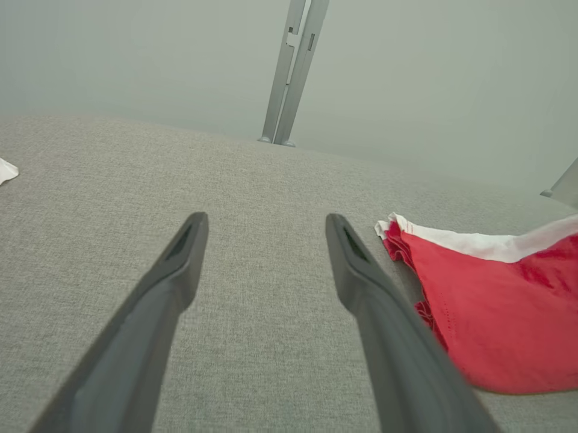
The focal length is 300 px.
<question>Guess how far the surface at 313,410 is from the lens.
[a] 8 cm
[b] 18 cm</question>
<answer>b</answer>
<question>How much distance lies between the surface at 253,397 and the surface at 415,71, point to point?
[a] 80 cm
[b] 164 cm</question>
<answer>a</answer>
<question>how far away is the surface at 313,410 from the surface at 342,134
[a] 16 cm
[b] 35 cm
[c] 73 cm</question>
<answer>c</answer>
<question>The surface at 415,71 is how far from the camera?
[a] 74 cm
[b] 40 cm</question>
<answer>a</answer>
